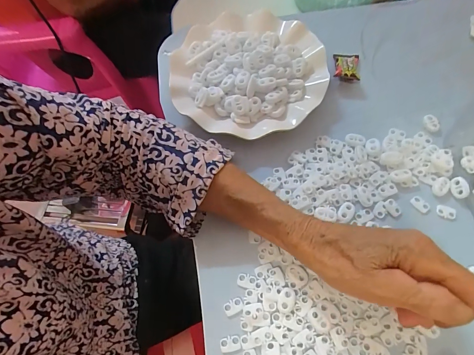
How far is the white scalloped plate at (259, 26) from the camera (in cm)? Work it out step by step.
Opposite edges: (169, 75), (329, 75)
Real span ≈ 19.6 cm
Apparent span = 329 - 169 = 160 px
Focal length ≈ 280 px
Depth = focal length * real span / apparent span = 280 * 19.6 / 160 = 34.3 cm
